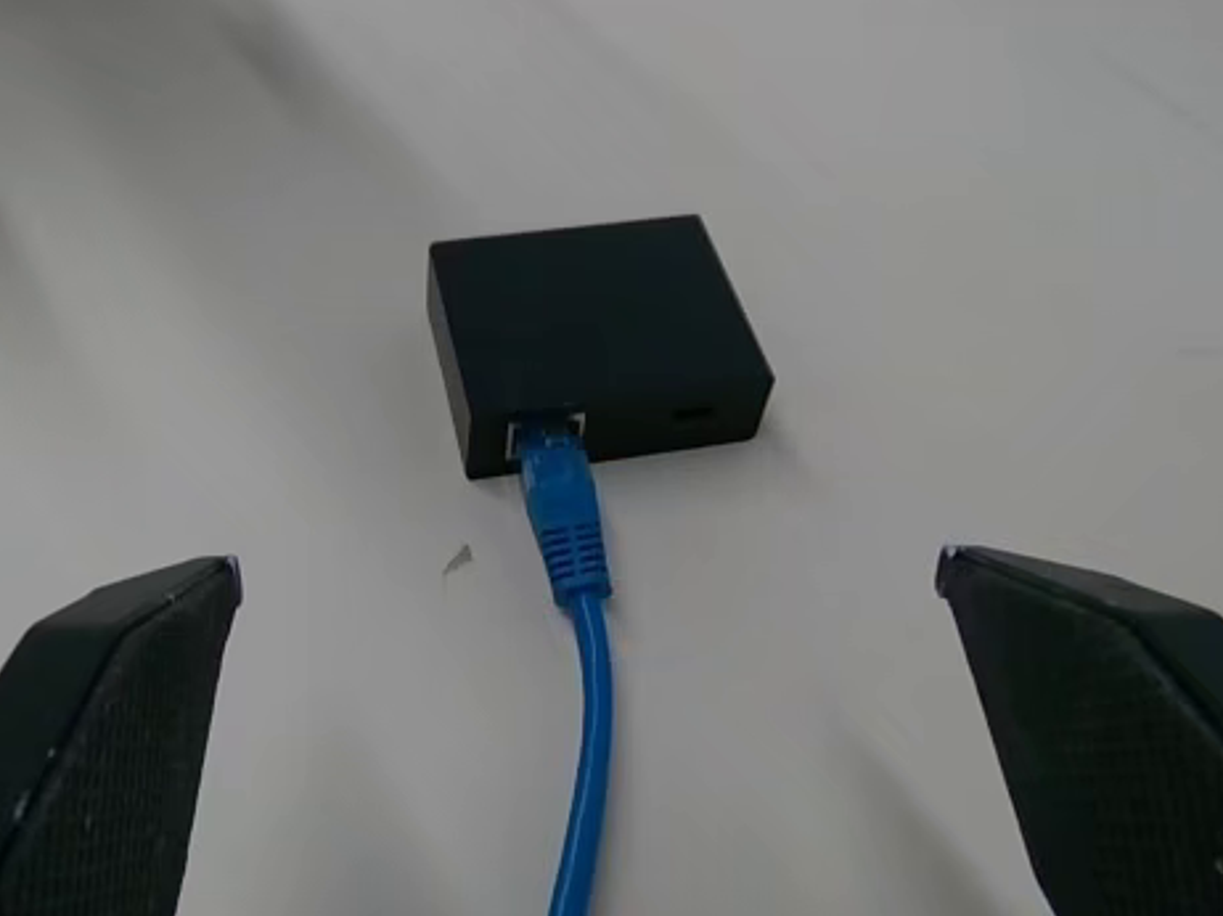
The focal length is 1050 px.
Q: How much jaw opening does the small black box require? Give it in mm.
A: approx. 57 mm
